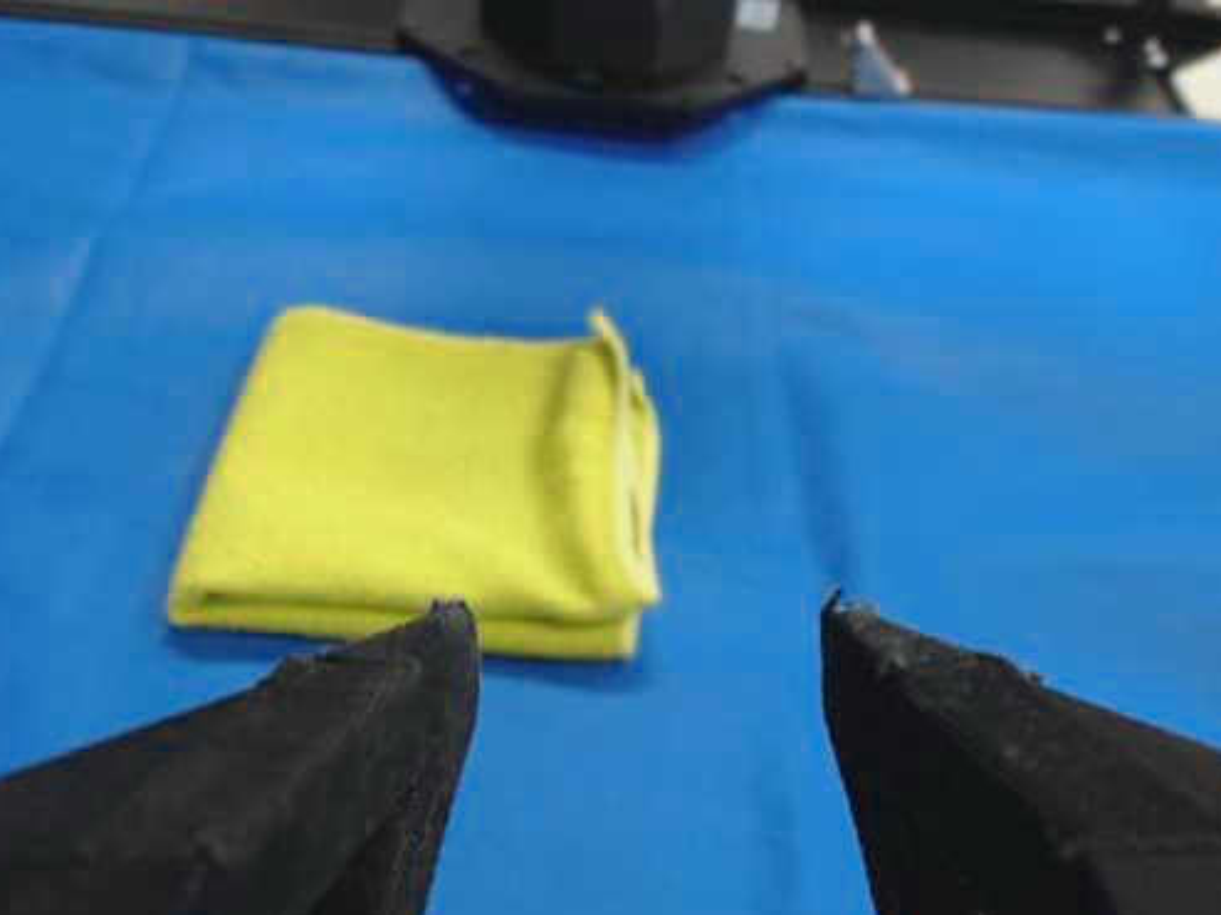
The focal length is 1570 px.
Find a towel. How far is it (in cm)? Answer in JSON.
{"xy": [433, 478], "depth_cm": 51.9}
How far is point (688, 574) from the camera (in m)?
0.515
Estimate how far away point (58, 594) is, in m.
0.481
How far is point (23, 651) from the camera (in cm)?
46.1
